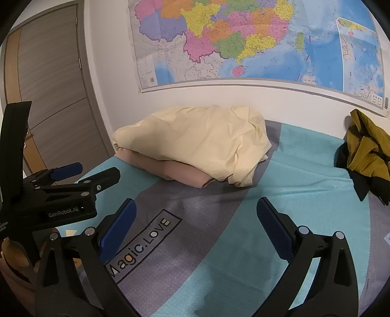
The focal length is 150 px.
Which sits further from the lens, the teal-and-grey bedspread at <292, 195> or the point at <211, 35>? The point at <211, 35>
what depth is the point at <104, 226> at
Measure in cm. 7.2 cm
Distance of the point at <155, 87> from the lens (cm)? 54.4 cm
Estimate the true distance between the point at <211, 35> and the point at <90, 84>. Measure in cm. 115.2 cm
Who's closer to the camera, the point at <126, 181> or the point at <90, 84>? The point at <126, 181>
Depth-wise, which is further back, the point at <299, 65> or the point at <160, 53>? The point at <160, 53>
